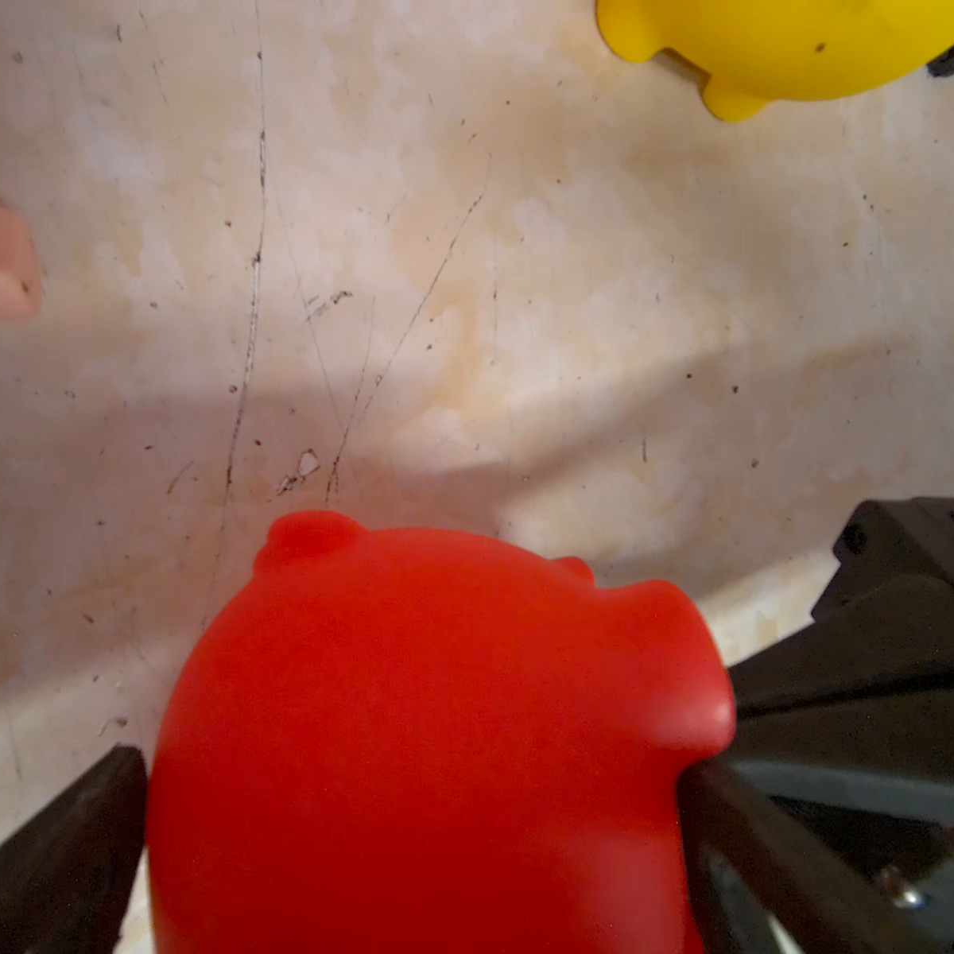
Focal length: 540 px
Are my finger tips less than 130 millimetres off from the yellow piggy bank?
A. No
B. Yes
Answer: A.
